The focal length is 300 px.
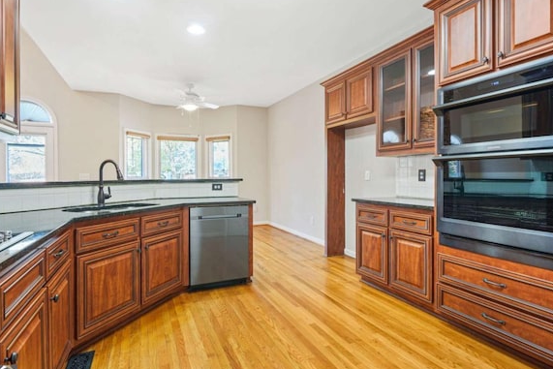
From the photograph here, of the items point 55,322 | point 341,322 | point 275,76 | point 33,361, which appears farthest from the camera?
point 275,76

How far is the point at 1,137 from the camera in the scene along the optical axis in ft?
5.46

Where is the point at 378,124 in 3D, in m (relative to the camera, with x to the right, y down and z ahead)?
(1.10, -0.65, 3.30)

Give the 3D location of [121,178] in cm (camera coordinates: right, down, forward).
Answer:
(-138, -5, 263)

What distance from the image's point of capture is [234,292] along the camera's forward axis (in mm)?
2967

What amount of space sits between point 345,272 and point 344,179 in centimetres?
139

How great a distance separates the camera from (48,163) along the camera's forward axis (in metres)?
5.01

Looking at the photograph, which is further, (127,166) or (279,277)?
(127,166)

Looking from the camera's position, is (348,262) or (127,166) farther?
(127,166)

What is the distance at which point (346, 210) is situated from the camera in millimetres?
4413

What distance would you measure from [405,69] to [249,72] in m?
2.33

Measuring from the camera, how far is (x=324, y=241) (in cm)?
439

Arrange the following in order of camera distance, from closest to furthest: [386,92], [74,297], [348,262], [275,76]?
[74,297]
[386,92]
[348,262]
[275,76]

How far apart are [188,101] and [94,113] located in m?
2.08

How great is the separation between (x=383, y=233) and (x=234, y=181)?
170 cm

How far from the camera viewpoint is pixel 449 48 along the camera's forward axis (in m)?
2.24

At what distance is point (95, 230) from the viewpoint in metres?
1.96

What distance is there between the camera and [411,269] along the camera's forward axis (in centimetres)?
264

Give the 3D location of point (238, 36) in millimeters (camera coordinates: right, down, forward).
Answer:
(-422, -1648, 3306)

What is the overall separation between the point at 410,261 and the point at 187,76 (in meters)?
4.01

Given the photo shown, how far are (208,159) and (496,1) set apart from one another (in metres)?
5.69

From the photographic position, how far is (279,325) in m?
2.34

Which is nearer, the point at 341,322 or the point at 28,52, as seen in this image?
the point at 341,322
